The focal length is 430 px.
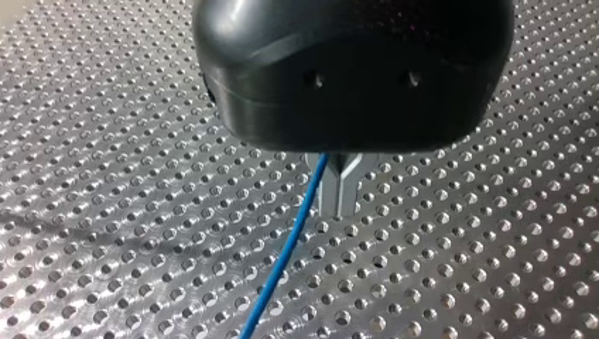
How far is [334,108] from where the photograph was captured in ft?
0.275

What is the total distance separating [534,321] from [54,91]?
1.358ft

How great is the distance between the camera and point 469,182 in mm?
314

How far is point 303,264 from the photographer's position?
275 millimetres

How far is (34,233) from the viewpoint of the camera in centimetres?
29.2

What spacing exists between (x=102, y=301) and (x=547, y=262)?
0.276 metres

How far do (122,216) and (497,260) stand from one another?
252 mm

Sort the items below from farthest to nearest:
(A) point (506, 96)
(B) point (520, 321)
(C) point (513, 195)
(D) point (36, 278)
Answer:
(A) point (506, 96), (C) point (513, 195), (D) point (36, 278), (B) point (520, 321)

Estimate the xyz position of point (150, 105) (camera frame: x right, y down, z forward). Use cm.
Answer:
(-13.2, -6.4, 37.4)

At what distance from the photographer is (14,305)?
10.17 inches

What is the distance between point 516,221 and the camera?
293 mm

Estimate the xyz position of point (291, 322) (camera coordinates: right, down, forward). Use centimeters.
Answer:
(-0.7, 8.3, 25.0)

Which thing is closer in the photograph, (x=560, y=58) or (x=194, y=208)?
(x=194, y=208)

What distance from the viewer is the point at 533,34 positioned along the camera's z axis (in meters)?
0.439

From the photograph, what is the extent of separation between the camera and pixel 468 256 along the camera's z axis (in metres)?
0.276

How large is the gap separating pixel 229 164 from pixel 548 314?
0.761 ft

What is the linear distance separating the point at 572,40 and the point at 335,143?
44.7 cm

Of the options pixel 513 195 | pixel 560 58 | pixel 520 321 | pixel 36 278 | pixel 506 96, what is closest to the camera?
pixel 520 321

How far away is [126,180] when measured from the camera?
319mm

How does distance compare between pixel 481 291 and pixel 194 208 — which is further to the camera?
pixel 194 208

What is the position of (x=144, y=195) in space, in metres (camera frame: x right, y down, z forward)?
(-0.115, 0.012, 0.313)

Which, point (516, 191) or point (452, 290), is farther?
point (516, 191)

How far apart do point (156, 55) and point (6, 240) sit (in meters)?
0.214
